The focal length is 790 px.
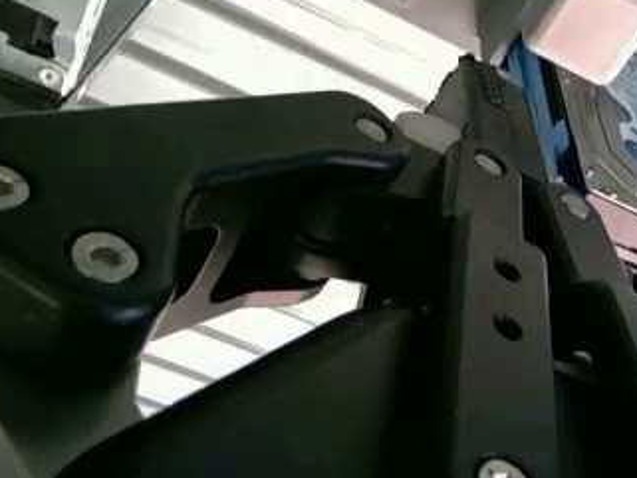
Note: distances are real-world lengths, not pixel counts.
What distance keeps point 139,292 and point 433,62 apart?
308 mm

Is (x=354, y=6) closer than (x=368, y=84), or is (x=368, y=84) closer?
(x=354, y=6)

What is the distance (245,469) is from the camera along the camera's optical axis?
2.74 inches

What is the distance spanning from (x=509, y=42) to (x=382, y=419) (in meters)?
0.255

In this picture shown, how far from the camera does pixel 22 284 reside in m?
0.075

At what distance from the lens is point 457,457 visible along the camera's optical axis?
0.068 metres

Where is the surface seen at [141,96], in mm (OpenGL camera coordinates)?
(-86, 71, -399)

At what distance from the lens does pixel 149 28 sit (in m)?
0.373

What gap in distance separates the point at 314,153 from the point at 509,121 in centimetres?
5.3

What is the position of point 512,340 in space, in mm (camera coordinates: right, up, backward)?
(21, -11, -85)

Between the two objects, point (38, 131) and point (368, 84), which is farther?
point (368, 84)

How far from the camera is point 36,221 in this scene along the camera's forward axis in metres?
0.080

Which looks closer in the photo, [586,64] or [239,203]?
[239,203]

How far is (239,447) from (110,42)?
0.614 feet

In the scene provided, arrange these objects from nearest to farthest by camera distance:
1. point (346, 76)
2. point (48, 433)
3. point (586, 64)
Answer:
point (48, 433) < point (586, 64) < point (346, 76)

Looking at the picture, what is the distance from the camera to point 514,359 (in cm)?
8.2

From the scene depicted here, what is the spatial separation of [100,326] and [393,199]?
0.167ft

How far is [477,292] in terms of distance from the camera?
89 mm

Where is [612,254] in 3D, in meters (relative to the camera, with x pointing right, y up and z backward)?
(0.045, -0.003, -0.117)

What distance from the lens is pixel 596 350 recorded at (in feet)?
0.323

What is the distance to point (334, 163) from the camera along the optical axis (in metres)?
0.107

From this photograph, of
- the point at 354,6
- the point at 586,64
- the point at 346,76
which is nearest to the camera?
the point at 586,64
